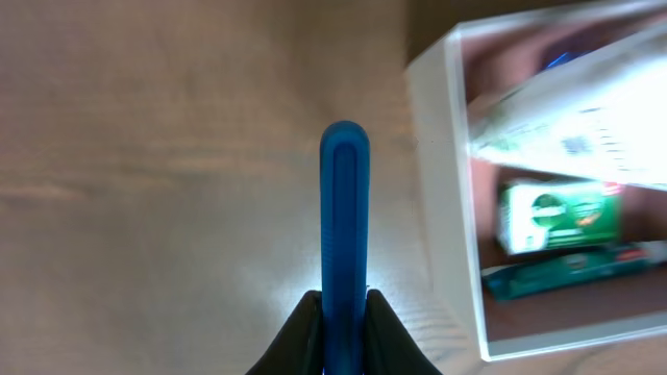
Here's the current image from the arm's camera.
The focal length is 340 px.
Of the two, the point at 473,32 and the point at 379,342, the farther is the point at 473,32.
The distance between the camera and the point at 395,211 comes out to 11.0 inches.
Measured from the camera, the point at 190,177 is 10.5 inches away.
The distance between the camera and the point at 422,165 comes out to 10.5 inches.
